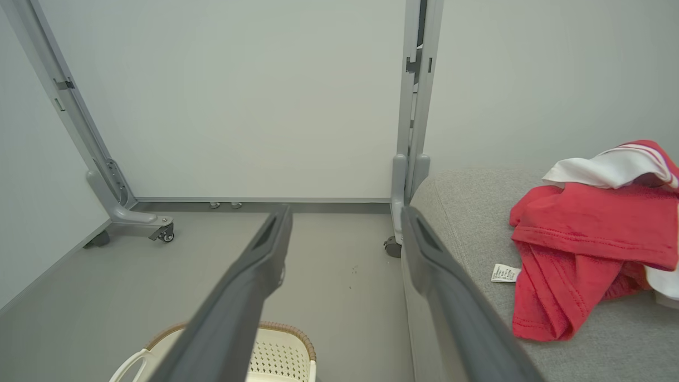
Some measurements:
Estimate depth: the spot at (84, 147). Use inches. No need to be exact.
The spot at (84, 147) sits about 31 inches away.
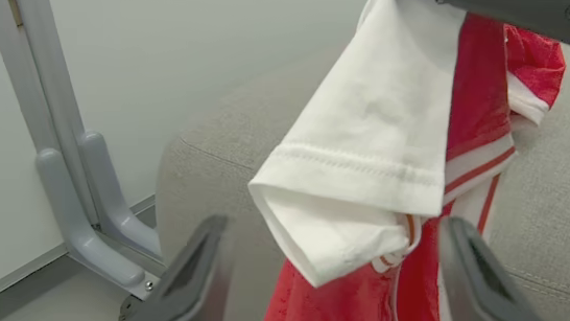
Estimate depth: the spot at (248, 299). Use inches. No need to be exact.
The spot at (248, 299) sits about 21 inches away.
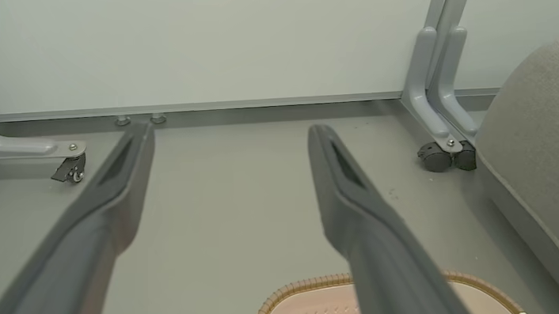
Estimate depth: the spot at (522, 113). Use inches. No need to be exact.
The spot at (522, 113) sits about 25 inches away.
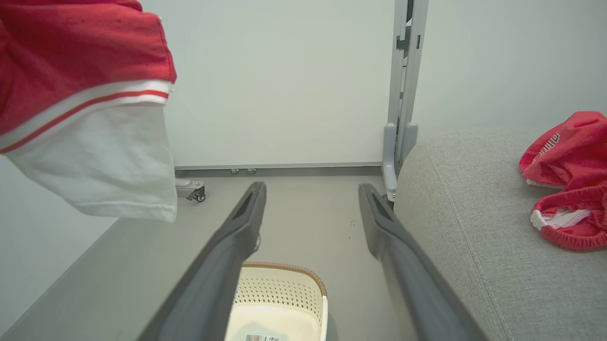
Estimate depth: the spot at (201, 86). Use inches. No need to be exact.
The spot at (201, 86) sits about 33 inches away.
